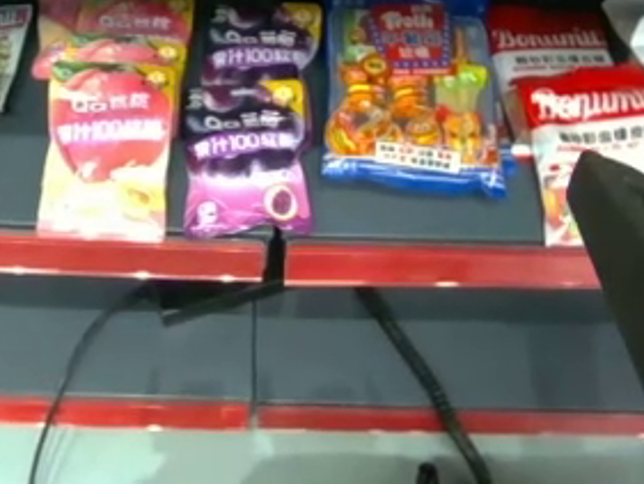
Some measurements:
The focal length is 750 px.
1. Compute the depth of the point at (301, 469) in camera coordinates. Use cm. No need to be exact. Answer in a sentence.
The camera sees the point at (301, 469) at a depth of 106 centimeters.
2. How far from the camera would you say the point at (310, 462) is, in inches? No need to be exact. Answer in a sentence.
The point at (310, 462) sits 42 inches from the camera.
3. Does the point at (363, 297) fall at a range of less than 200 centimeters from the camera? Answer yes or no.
yes
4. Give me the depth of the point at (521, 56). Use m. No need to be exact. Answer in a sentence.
The z-distance from the camera to the point at (521, 56) is 0.74 meters.
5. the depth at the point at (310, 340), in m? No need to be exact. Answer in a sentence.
The depth of the point at (310, 340) is 1.03 meters.
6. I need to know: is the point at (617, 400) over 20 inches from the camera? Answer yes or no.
yes
